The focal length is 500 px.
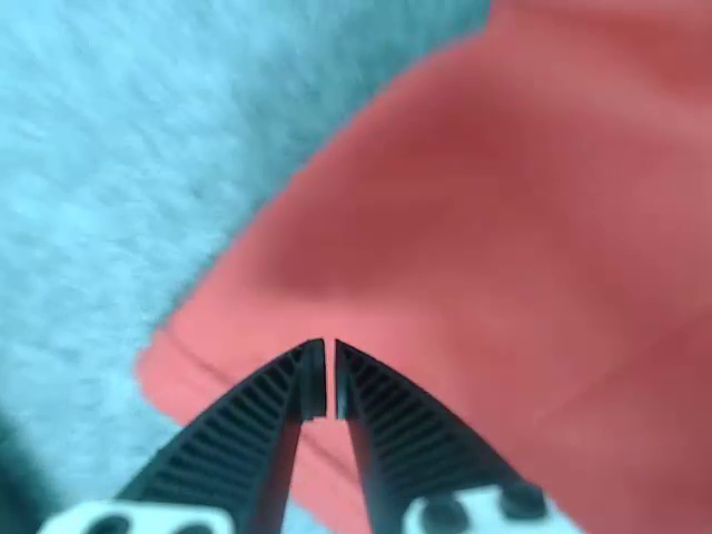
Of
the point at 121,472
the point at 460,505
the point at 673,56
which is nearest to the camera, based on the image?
the point at 460,505

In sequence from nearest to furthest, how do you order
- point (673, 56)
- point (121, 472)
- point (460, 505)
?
1. point (460, 505)
2. point (673, 56)
3. point (121, 472)

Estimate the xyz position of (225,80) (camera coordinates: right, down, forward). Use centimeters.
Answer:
(-3.7, -5.4, 14.5)

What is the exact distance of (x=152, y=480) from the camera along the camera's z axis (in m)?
0.083

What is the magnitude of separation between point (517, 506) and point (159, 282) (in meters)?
0.123

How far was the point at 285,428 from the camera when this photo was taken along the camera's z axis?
0.101 metres

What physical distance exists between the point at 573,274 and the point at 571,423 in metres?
0.044

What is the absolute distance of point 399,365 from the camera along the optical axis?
150 mm

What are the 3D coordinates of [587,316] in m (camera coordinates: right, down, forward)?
(0.066, 0.014, 0.141)

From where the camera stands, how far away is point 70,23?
149 mm

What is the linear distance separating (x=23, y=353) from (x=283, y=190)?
4.14 inches

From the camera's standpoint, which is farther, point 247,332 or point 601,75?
point 247,332

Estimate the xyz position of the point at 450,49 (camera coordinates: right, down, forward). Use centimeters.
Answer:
(2.5, -5.8, 13.4)

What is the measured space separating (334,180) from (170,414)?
9.1 centimetres

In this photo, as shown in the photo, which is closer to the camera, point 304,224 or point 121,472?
point 304,224

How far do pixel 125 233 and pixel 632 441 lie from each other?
6.44 inches

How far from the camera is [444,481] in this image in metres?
0.083

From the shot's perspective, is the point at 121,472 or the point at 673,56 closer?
the point at 673,56

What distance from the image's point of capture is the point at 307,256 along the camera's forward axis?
0.485 ft

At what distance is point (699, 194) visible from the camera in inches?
5.16

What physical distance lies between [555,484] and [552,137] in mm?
100

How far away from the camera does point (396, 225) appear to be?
140 mm

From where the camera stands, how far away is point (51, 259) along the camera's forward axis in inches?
6.36
